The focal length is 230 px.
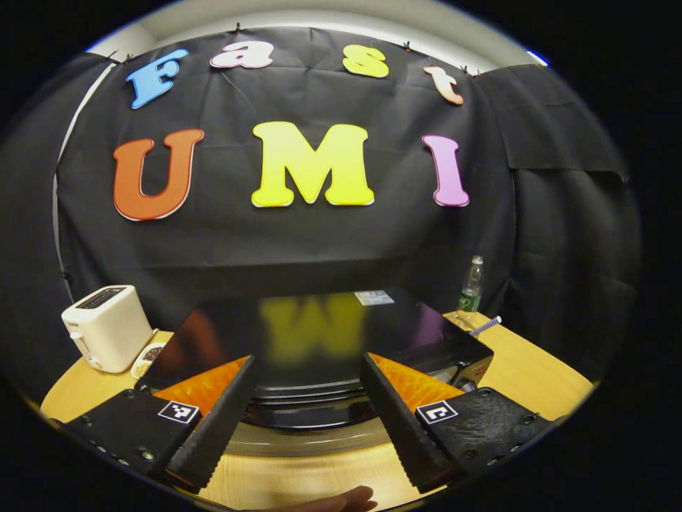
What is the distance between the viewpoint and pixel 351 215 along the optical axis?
0.56 metres

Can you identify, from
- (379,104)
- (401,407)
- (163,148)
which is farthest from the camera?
(379,104)

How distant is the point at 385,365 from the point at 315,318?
12.1 cm

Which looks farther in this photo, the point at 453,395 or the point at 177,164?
the point at 177,164

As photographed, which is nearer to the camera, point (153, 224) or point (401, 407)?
point (401, 407)

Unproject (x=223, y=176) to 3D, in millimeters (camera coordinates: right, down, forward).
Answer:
(-274, -219, 458)

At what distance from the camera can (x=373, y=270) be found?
59.2cm

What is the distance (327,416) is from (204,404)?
8.9 centimetres

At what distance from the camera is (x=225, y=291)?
49.7cm

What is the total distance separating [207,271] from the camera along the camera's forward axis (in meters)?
0.48

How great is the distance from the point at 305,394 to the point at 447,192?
69.0 centimetres

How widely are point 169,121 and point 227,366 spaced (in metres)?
0.68

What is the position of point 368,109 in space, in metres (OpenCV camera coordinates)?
(0.098, -0.495, 0.541)

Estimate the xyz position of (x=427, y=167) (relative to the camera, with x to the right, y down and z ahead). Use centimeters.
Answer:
(26.3, -29.6, 59.5)

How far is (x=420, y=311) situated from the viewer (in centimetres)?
24.3

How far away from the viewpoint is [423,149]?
0.59 m

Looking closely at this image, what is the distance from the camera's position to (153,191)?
405 mm

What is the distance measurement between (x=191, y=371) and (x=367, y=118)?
28.47 inches

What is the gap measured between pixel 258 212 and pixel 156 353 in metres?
0.42

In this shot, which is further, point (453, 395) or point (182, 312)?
point (182, 312)

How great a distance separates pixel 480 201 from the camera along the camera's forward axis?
682 mm

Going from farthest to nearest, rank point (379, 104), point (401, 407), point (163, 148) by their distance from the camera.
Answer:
point (379, 104) > point (163, 148) > point (401, 407)

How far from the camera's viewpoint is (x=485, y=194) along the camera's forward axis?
2.252ft
